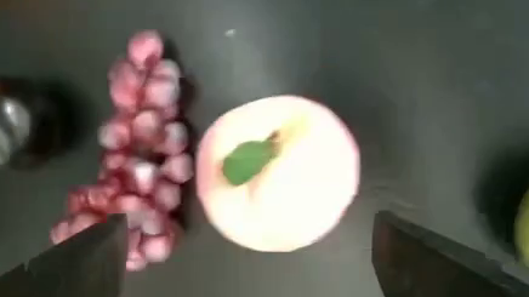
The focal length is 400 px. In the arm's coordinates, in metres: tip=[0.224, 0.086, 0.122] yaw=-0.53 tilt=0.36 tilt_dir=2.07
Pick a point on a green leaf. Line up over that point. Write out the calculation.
Green leaf: pixel (248, 163)
Where the gripper would land: (286, 192)
Offset right in the image ≈ -0.015 m
Offset up in the image ≈ 0.012 m
Image right, in the arm's axes = (cos(yaw), sin(yaw)) = (cos(-0.53), sin(-0.53)) = (0.863, -0.506)
Image up, in the arm's axes = (-sin(yaw), cos(yaw)) = (0.506, 0.863)
Move = offset right × image right + offset up × image up = -0.015 × (0.863, -0.506) + 0.012 × (0.506, 0.863) = (-0.007, 0.018) m
New position = tip + move = (0.224, 0.086) + (-0.007, 0.018) = (0.217, 0.104) m
Length of the move = √((-0.007)² + 0.018²) = 0.019 m
Lined up to begin with (within 0.02 m)? 0.019 < 0.02, so yes
